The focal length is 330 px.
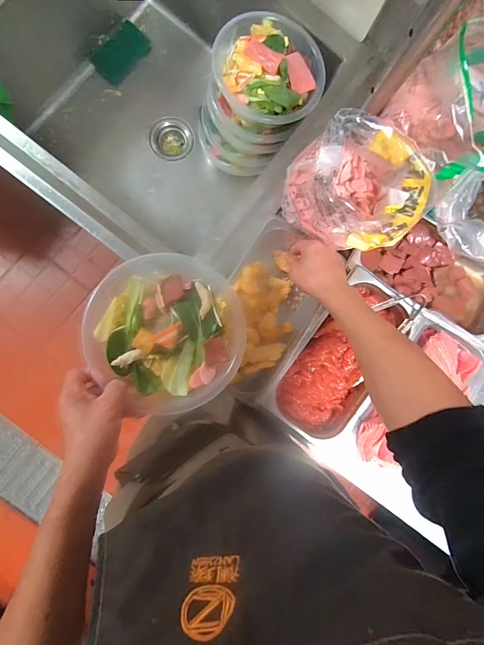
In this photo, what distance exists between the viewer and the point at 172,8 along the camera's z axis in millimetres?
902

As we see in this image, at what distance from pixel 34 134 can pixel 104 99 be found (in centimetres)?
21.5

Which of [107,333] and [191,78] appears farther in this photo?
[191,78]

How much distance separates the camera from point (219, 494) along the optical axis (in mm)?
312

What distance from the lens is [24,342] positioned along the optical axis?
4.881 ft

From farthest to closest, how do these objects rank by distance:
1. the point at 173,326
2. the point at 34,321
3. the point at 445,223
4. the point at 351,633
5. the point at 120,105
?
the point at 34,321
the point at 120,105
the point at 445,223
the point at 173,326
the point at 351,633

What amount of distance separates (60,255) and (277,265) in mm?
1102

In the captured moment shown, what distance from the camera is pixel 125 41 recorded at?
2.856 feet

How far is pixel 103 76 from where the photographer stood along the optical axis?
0.879 meters

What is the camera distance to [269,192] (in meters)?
0.641

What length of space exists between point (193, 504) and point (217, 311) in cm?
27.1

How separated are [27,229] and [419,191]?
1.397 m

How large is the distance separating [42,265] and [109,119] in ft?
2.383

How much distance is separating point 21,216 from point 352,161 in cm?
128.4

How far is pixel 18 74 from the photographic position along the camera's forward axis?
0.695m

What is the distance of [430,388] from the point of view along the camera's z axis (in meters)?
0.386

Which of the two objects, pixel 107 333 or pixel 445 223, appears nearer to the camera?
pixel 107 333

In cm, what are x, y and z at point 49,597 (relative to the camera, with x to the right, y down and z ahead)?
(-18.9, 27.0, 32.8)

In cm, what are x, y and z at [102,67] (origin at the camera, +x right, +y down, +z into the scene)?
(-36.5, -66.6, 87.2)

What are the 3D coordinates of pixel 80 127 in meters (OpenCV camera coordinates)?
(-0.428, -0.519, 0.889)

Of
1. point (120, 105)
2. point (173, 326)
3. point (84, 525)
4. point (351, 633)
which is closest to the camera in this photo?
point (351, 633)

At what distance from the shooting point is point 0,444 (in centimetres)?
132.8

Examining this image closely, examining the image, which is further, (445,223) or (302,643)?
(445,223)
